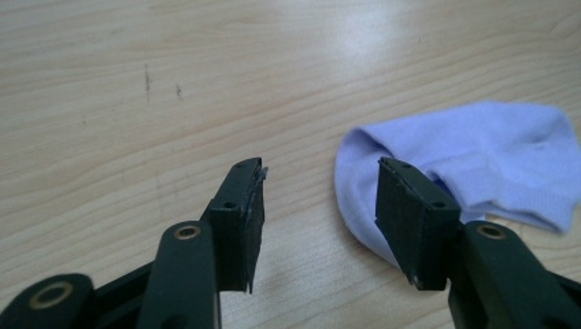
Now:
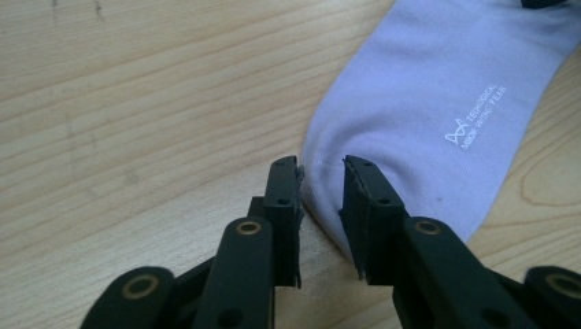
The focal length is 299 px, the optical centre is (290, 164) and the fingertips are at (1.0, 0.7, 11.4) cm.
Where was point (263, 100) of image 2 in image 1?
[305, 161]
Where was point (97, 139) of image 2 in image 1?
[178, 190]
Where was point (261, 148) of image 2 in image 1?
[304, 198]
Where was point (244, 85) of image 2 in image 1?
[290, 149]
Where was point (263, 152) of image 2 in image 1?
[306, 202]
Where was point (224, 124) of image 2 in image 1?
[274, 179]
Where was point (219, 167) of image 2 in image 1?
[272, 213]
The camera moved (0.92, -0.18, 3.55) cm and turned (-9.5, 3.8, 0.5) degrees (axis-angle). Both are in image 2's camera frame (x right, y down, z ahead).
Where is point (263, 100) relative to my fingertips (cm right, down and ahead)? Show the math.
In image 1: (305, 161)
Lens distortion: small
With the camera's turn undone = (305, 161) rotated by (9.5, -3.8, -0.5) degrees = (285, 111)
Parallax in x = 285 − 263 = 22 px
Pixels from centre = 285 − 290 = -5 px
Depth = (focal length × move right − pixels from centre × move ahead) / parallax = (299 × 0.92 − (-5) × 3.55) / 22 = (275.08 − (-17.75)) / 22 = 292.83 / 22 = 13.3 cm
Right of the camera = (x − centre x) × depth / focal length = (263 − 290) × 13.3 / 299 = -1.2 cm
Down from the camera = (y − centre y) × depth / focal length = (100 − 164) × 13.3 / 299 = -2.8 cm
Offset = (right, down, depth) − fingertips = (-1.2, -2.8, 13.3) − (1.0, 0.7, 11.4) = (-2.2, -3.5, 1.9) cm
Would closing now pinch that exact spot? no
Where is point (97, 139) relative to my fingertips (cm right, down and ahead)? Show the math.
In image 1: (178, 190)
Lens distortion: small
With the camera's turn undone = (178, 190) rotated by (9.5, -3.8, -0.5) degrees = (155, 141)
Parallax in x = 155 − 97 = 58 px
Pixels from centre = 155 − 290 = -135 px
Depth = (focal length × move right − pixels from centre × move ahead) / parallax = (299 × 0.92 − (-135) × 3.55) / 58 = (275.08 − (-479.25)) / 58 = 754.33 / 58 = 13.0 cm
Right of the camera = (x − centre x) × depth / focal length = (97 − 290) × 13.0 / 299 = -8.4 cm
Down from the camera = (y − centre y) × depth / focal length = (139 − 164) × 13.0 / 299 = -1.1 cm
Offset = (right, down, depth) − fingertips = (-8.4, -1.1, 13.0) − (1.0, 0.7, 11.4) = (-9.4, -1.8, 1.6) cm
Would closing now pinch that exact spot? no
